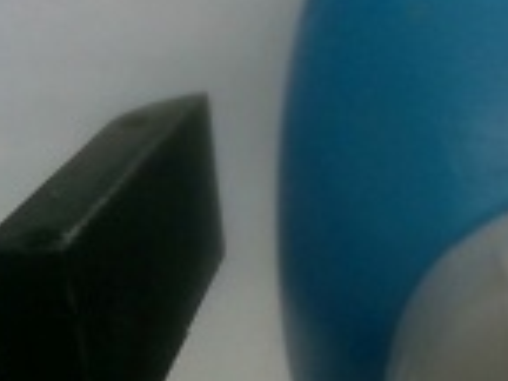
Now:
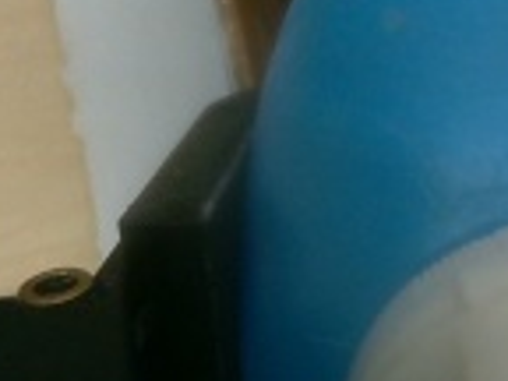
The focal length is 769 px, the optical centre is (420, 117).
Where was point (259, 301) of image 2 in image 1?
on the gripper
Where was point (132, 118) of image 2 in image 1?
out of view
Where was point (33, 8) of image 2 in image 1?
out of view
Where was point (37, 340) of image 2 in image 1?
on the gripper
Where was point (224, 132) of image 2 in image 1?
on the gripper
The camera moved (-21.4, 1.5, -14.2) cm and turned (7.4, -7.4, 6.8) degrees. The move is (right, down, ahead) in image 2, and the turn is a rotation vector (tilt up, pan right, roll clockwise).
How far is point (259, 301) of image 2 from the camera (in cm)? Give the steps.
Same point in image 1: it moves with the camera, so can't triangulate
Estimated depth ≈ 7.9 cm
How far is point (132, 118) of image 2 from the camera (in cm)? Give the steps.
Same point in image 1: out of view, so can't triangulate
Estimated depth ≈ 39.0 cm
